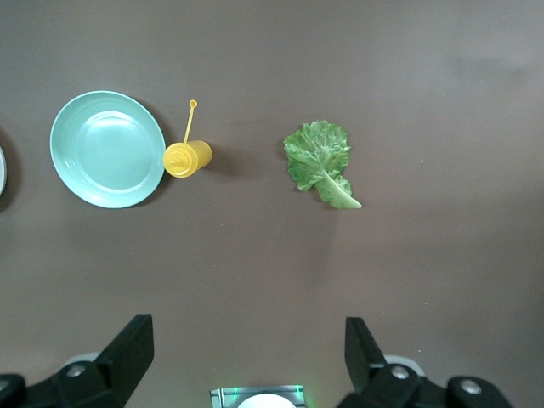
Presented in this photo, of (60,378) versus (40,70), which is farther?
(40,70)

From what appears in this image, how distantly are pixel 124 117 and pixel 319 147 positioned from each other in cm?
33.9

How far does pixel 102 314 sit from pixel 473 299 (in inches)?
29.22

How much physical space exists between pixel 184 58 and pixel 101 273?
43.0cm

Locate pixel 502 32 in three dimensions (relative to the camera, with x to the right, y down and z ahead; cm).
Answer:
(38.0, -28.7, 54.2)

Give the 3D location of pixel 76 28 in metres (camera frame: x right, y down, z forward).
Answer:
(-0.327, -0.293, 0.540)

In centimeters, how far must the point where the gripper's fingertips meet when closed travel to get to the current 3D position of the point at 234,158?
45.2

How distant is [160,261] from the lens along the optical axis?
0.630 metres

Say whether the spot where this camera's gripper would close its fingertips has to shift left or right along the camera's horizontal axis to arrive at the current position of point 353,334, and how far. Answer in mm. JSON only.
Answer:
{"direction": "right", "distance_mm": 43}

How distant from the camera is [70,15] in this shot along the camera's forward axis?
1.757 feet

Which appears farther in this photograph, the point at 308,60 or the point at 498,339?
the point at 498,339

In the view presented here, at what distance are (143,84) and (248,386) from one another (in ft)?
2.060

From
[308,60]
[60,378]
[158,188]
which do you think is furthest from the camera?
[158,188]

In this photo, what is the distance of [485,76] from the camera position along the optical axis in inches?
21.92

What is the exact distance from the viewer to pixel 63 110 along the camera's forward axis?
54.2 cm

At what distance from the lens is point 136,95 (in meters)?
0.563

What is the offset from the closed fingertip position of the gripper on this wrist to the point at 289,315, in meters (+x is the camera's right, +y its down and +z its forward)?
(0.041, 0.160, 0.491)

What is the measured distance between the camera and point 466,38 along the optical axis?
54.4 centimetres

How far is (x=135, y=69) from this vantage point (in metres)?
0.554

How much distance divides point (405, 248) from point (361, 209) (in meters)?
0.116

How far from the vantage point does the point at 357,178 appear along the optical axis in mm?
596

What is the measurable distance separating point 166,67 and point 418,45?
1.398 feet

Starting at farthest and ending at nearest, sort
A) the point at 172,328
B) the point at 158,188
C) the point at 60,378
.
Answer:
1. the point at 172,328
2. the point at 158,188
3. the point at 60,378

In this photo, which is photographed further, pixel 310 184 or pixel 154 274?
pixel 154 274

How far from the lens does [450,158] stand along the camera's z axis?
588 mm

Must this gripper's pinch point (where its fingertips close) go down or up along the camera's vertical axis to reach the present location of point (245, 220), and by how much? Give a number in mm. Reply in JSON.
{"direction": "up", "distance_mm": 32}

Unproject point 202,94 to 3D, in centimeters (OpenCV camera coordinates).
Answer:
(-12.3, -19.0, 56.3)
